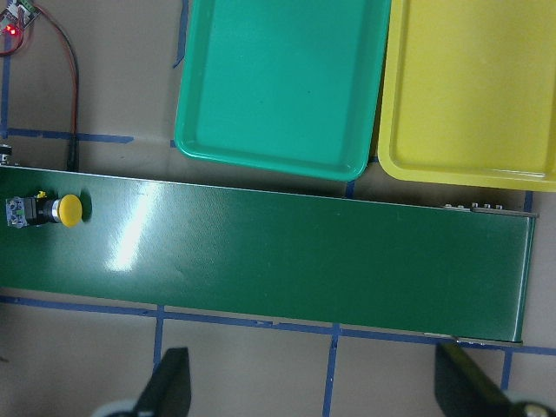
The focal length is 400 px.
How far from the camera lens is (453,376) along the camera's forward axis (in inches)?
5.09

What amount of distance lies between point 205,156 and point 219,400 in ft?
1.116

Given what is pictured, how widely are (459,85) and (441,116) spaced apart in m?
0.046

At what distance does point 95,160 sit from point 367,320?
41.7 cm

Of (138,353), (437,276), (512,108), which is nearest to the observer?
(437,276)

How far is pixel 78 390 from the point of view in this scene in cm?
57.5

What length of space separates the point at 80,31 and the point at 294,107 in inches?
12.25

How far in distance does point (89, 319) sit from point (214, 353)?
18.3 centimetres

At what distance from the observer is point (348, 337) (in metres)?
0.554

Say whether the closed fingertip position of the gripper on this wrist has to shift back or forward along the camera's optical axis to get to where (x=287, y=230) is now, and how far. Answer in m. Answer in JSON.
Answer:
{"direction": "forward", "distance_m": 0.321}

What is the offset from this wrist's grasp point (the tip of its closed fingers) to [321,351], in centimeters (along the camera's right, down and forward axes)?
(4.6, 13.9, 39.6)

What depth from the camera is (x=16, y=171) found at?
0.488 meters

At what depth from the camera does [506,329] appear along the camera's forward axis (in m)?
0.475

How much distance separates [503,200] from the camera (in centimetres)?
53.9

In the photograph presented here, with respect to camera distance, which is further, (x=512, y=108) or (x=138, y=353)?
(x=138, y=353)

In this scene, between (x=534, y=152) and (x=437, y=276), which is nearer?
(x=437, y=276)

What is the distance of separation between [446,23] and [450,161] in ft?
0.593

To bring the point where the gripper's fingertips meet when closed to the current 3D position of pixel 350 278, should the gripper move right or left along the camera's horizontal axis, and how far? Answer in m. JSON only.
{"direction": "right", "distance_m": 0.072}

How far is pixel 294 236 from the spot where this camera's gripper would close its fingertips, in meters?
0.322

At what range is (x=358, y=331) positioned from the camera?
1.812 ft

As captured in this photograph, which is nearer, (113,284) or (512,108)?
(113,284)

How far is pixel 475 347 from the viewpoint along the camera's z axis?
54.9 centimetres

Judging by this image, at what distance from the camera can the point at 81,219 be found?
0.490 metres

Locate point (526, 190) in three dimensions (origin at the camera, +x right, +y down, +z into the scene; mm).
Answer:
(328, -24, 537)

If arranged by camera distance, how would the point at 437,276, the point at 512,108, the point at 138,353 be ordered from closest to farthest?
the point at 437,276, the point at 512,108, the point at 138,353

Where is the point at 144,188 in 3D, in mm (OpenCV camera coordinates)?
(-162, -25, 486)

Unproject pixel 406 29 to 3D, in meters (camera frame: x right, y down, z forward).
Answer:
(0.166, -0.235, 0.529)
